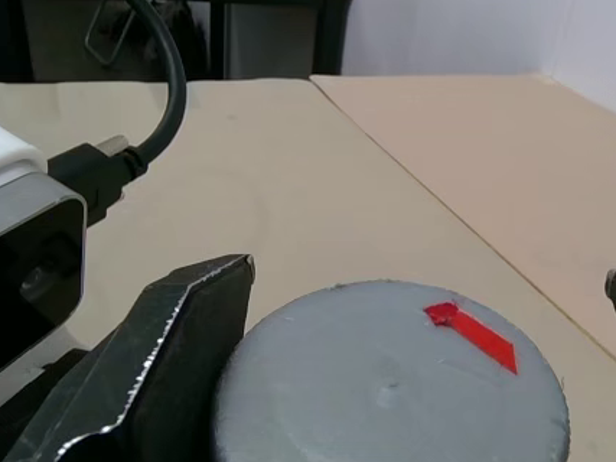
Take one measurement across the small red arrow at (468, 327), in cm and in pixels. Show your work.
Physical size ≈ 1.4 cm
Endpoints: (433, 306), (515, 357)
Apparent size = √((515 − 433)² + (357 − 306)²) = 97 px
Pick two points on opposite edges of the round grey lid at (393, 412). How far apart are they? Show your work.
Physical size ≈ 4.4 cm
Endpoints: (225, 372), (566, 454)
Apparent size = √((566 − 225)² + (454 − 372)²) = 351 px
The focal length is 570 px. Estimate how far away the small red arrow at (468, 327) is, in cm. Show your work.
Depth = focal length × physical size / apparent size = 570 × 1.4 / 97 = 8.2 cm
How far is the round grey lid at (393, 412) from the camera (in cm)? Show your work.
Depth = focal length × physical size / apparent size = 570 × 4.4 / 351 = 7.1 cm
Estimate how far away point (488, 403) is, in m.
0.07
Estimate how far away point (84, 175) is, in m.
0.14
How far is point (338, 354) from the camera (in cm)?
7.3
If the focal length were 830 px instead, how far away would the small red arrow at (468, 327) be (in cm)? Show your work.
Depth = focal length × physical size / apparent size = 830 × 1.4 / 97 = 12.0 cm
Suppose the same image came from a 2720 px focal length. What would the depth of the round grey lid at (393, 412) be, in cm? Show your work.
Depth = focal length × physical size / apparent size = 2720 × 4.4 / 351 = 34.1 cm
